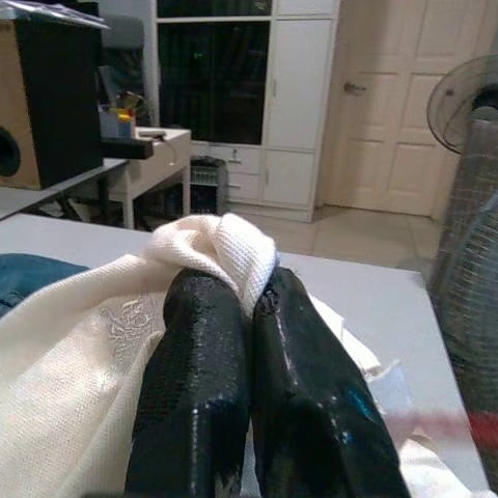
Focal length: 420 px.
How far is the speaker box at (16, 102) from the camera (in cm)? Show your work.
Actual size ≈ 32.7 cm
Edge pixels: (14, 20), (20, 186)
Size in the image = sqrt((20 - 14)^2 + (186 - 20)^2) = 166 px
Distance from the camera = focal length * actual size / size in the image = 420 * 32.7 / 166 = 82.7 cm
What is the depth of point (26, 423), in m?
0.10
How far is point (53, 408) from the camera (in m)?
0.10
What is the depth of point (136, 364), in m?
0.09
